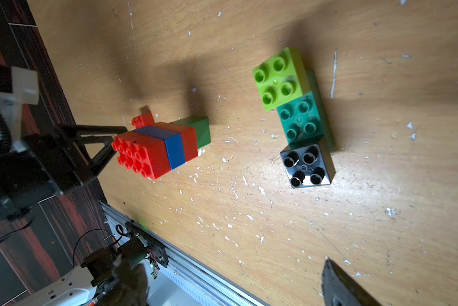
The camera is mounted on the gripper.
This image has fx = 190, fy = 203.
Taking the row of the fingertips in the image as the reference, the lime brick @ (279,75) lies above it.
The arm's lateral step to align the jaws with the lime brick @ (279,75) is 3.3 centimeters to the right.
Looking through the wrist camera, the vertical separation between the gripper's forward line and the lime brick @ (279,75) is 7.7 centimeters up.
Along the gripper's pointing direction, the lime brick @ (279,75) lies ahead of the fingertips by 8.5 centimeters.
